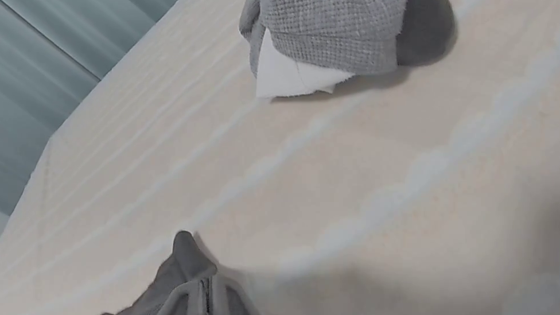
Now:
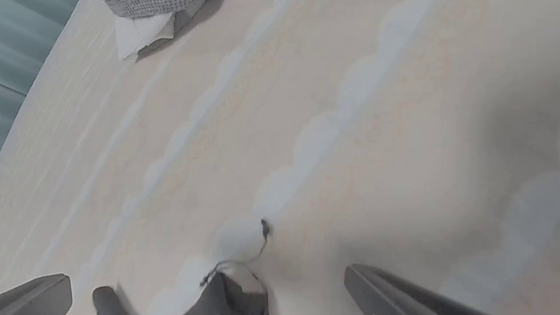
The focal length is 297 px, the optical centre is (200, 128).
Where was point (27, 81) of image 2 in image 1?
[106, 66]
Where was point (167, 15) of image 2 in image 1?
[349, 74]
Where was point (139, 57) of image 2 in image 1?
[277, 99]
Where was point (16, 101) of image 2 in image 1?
[90, 83]
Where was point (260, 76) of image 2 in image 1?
[471, 198]
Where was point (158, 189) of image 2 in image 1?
[300, 286]
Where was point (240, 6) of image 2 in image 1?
[439, 91]
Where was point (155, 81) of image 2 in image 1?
[303, 140]
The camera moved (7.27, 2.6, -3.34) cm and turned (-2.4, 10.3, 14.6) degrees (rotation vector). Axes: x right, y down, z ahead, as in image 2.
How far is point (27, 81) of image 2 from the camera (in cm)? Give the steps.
Match in image 1: (106, 66)
Lens distortion: too large to triangulate
Depth by eye ≈ 138.1 cm
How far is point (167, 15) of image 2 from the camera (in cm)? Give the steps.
Match in image 1: (349, 74)
Lens distortion: too large to triangulate
Depth by eye ≈ 21.3 cm
